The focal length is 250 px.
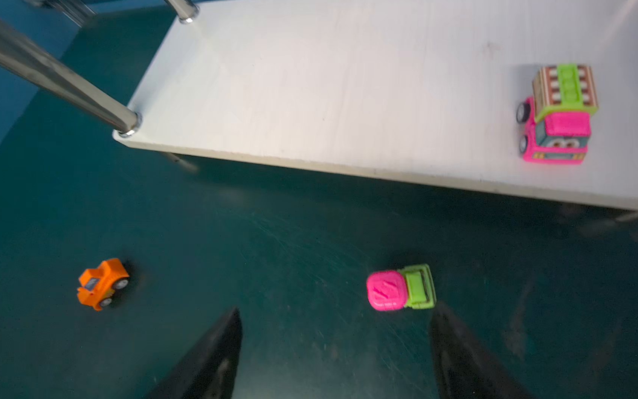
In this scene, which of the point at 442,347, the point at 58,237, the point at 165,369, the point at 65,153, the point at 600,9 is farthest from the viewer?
the point at 65,153

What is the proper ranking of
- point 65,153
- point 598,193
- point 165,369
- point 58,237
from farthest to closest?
point 65,153, point 58,237, point 165,369, point 598,193

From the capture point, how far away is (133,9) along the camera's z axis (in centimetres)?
51.5

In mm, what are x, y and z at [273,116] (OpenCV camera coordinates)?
(-42, -73, 234)

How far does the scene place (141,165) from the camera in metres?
0.361

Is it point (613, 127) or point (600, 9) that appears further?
point (600, 9)

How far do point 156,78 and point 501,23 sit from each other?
0.366 meters

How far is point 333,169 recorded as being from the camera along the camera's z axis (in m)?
0.207

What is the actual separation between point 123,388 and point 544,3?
19.54 inches

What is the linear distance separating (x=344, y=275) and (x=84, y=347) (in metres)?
0.291

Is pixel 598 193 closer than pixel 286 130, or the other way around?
pixel 598 193

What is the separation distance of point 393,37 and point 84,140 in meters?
0.491

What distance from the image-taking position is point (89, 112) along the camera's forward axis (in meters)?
0.249

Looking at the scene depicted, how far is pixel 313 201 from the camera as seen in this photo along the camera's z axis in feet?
0.881

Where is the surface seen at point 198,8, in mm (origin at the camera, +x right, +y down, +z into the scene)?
(-159, -237, 319)

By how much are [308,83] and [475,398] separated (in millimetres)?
229

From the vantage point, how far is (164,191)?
33.4cm

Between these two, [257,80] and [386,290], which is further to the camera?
[257,80]

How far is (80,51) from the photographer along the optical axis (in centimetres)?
52.6

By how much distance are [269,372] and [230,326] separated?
0.172 m

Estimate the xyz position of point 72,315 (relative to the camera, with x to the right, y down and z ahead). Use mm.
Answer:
(-281, 123, 315)

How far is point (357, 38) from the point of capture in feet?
0.761

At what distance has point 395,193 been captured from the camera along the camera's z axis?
0.245 metres
